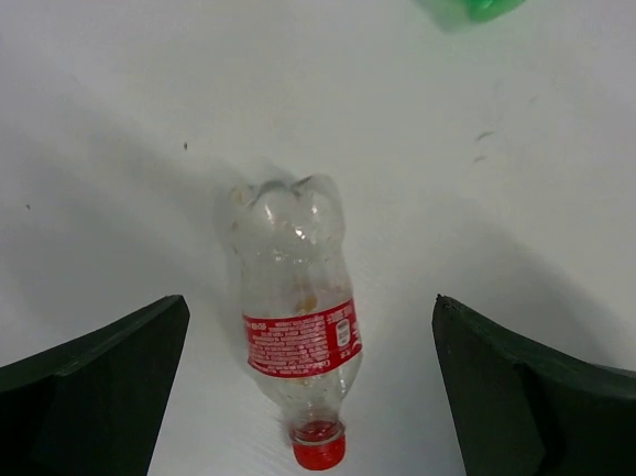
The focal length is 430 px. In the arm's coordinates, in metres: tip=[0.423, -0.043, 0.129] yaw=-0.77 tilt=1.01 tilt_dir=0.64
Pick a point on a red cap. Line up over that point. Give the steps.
Red cap: pixel (316, 454)
Where the gripper would land: (277, 304)
Offset right in the image ≈ 0.025 m
Offset up in the image ≈ -0.082 m
Image right, in the arm's axes = (cos(yaw), sin(yaw)) = (cos(-0.77), sin(-0.77)) = (0.718, -0.696)
Image up, in the arm's axes = (-sin(yaw), cos(yaw)) = (0.696, 0.718)
Move = offset right · image right + offset up · image up = 0.025 · (0.718, -0.696) + (-0.082) · (0.696, 0.718) = (-0.039, -0.076) m
New position = tip + move = (0.423, -0.043) + (-0.039, -0.076) = (0.384, -0.119) m
Length of the move = √((-0.039)² + (-0.076)²) = 0.085 m
Lined up to begin with (within 0.02 m)? 0.085 ≥ 0.02, so no
